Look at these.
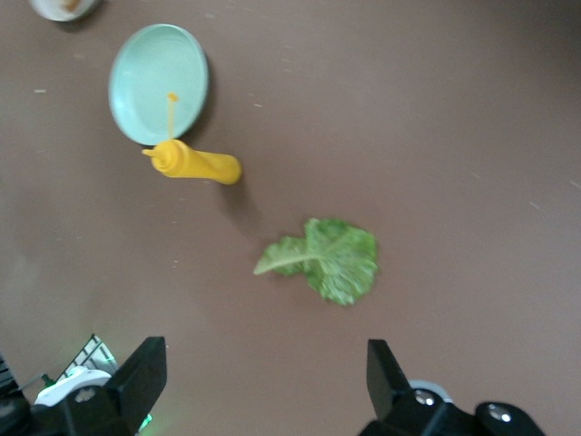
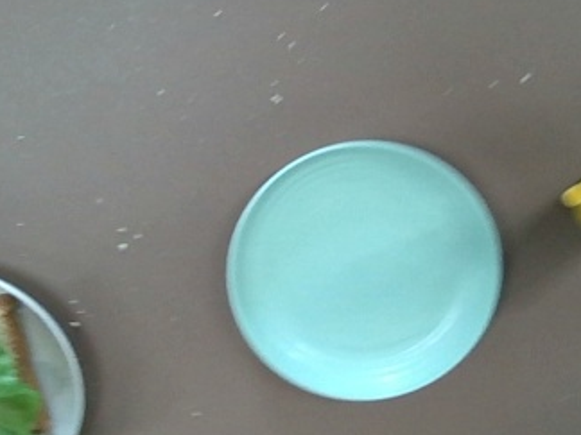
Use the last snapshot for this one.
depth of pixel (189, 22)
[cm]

49.8 cm

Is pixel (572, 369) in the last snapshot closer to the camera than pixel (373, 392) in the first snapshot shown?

nope

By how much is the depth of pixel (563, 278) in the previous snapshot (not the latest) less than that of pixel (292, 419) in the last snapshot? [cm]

16.4 cm

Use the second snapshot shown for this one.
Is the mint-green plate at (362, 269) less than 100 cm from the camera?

yep

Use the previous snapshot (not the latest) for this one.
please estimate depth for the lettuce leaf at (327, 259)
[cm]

48.2 cm

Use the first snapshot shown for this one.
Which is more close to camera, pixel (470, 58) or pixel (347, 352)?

pixel (470, 58)

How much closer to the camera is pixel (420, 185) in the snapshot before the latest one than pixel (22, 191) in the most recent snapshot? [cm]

8.0 cm

